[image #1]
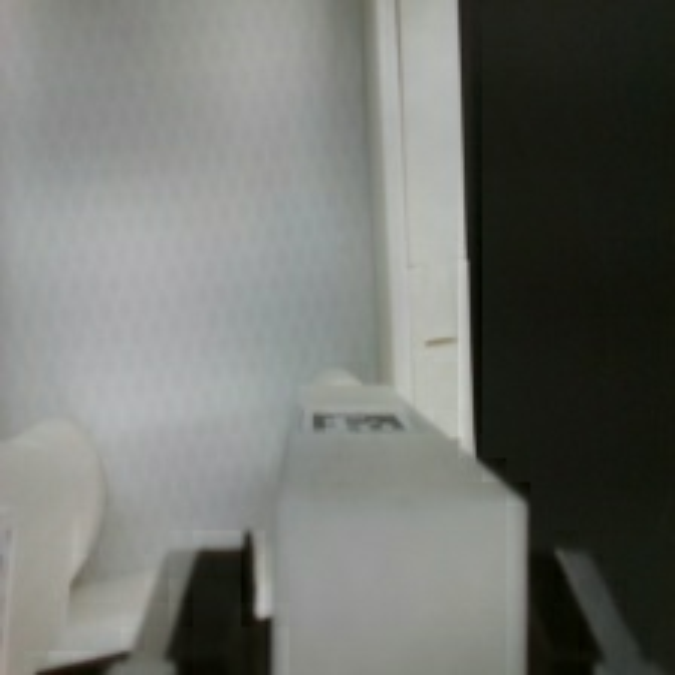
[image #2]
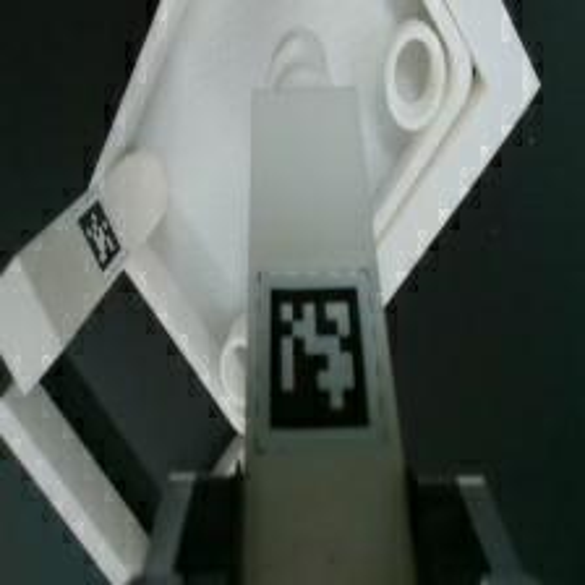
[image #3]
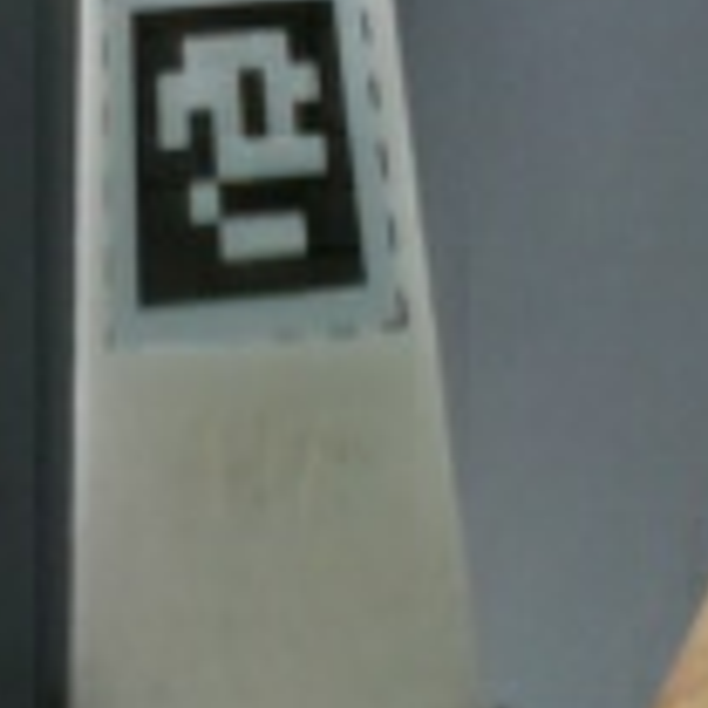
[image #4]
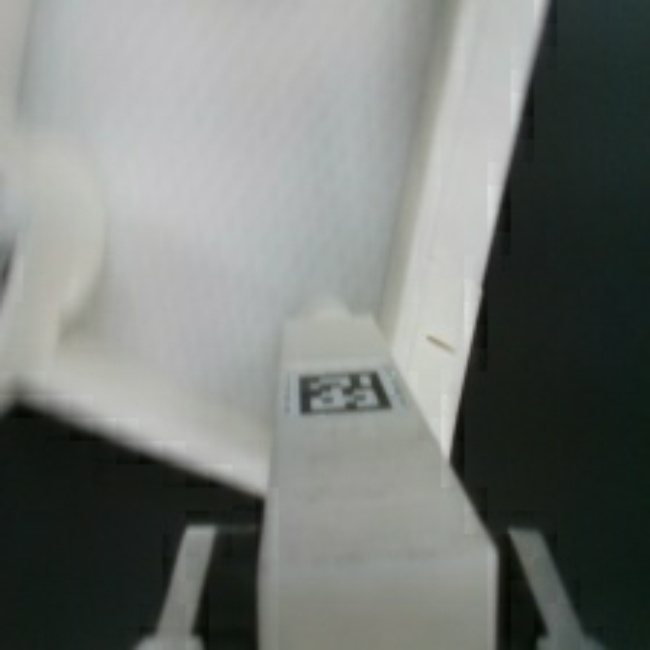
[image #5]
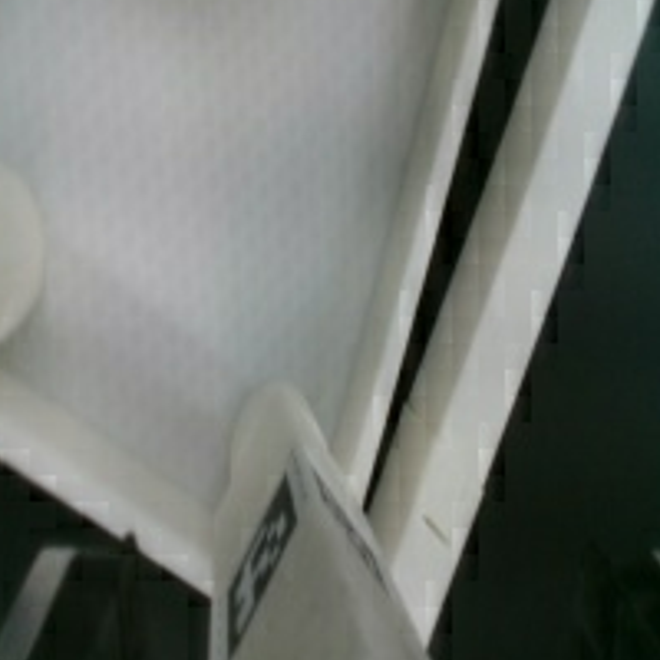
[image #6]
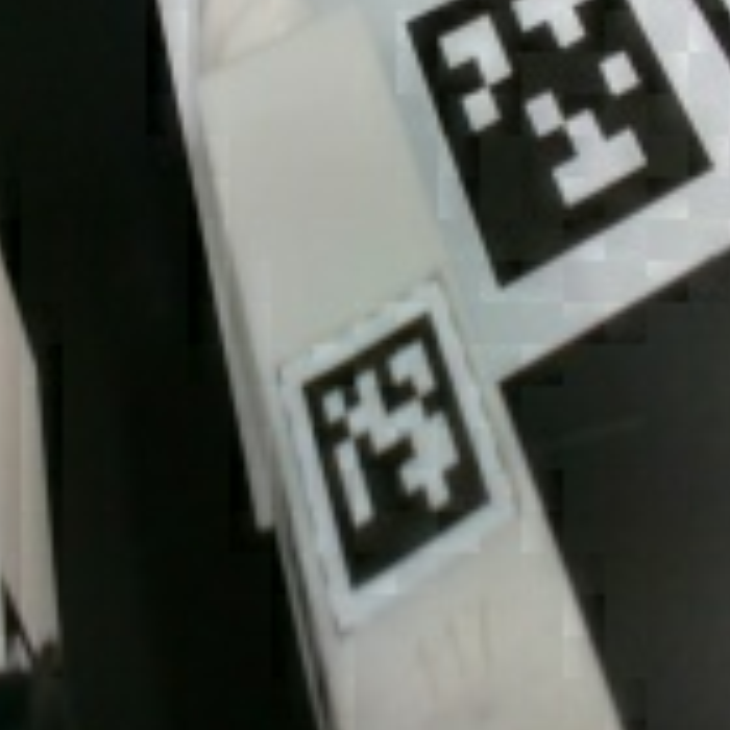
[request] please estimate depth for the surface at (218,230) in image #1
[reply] 17.9 centimetres
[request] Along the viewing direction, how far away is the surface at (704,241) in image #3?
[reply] 32.0 centimetres
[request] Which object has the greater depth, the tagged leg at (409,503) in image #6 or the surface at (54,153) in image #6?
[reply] The surface at (54,153) in image #6
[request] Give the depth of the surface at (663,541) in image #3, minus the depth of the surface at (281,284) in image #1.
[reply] 20.6 centimetres
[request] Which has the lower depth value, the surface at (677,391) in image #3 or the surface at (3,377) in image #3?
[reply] The surface at (3,377) in image #3
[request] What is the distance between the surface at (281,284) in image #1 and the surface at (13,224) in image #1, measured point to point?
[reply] 9.5 centimetres
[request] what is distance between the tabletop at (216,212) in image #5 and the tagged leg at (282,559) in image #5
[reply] 9.7 centimetres
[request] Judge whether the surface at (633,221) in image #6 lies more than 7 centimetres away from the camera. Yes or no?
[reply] Yes
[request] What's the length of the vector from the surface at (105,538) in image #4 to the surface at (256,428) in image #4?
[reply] 6.5 centimetres
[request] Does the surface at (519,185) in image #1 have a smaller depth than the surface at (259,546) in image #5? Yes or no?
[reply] No
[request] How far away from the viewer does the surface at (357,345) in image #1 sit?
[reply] 18.7 centimetres
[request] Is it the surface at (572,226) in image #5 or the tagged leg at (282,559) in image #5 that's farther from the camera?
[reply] The surface at (572,226) in image #5
